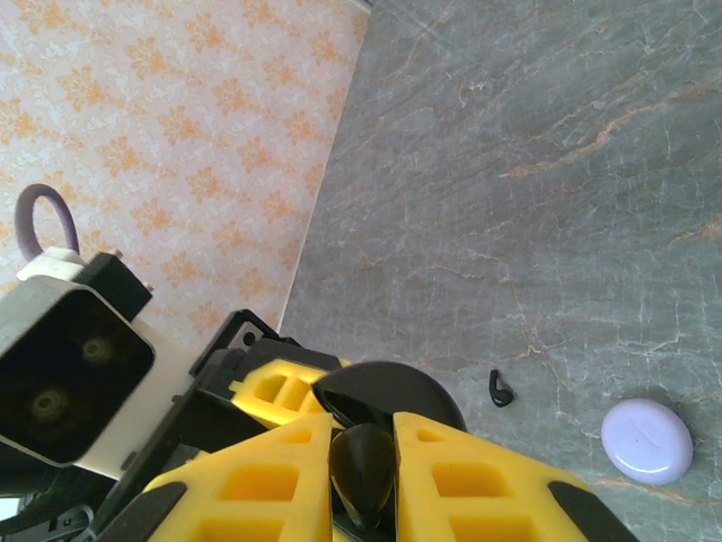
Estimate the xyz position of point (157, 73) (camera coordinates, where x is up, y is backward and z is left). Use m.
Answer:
(0.280, -0.633, 0.301)

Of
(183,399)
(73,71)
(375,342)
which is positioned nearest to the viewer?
(183,399)

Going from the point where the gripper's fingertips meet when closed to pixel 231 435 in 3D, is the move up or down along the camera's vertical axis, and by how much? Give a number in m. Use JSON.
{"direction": "down", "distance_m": 0.028}

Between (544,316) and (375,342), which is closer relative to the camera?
(544,316)

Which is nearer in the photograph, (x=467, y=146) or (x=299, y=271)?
(x=467, y=146)

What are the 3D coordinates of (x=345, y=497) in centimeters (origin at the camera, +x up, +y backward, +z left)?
(-3.9, -7.5, 0.3)

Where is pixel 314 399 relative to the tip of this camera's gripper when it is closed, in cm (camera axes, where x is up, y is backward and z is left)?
(-0.5, -4.3, 1.6)

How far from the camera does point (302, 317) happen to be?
2.213 feet

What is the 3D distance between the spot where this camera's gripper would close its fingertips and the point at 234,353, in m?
0.08

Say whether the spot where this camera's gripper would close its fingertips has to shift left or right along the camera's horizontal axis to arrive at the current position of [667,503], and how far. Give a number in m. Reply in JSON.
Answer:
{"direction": "right", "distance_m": 0.184}

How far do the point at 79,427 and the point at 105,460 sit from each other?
28 millimetres

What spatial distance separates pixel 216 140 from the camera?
697 millimetres

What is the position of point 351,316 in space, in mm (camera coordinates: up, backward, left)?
(-64, -573, 18)

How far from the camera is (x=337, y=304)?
0.60m

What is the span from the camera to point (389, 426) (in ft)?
0.34

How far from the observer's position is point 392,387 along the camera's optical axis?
0.346 ft

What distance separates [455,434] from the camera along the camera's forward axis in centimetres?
7.9

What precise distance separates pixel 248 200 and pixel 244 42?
24.7cm

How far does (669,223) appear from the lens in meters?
0.30

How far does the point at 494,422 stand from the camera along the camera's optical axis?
0.37 meters

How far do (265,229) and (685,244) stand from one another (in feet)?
2.04

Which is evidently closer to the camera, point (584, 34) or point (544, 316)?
point (544, 316)

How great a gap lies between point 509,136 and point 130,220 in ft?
1.79

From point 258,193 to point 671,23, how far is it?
59.5 centimetres

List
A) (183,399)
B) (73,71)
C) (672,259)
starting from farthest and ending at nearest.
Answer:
(73,71)
(672,259)
(183,399)

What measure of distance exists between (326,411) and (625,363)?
262 millimetres

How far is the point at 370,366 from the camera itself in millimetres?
113
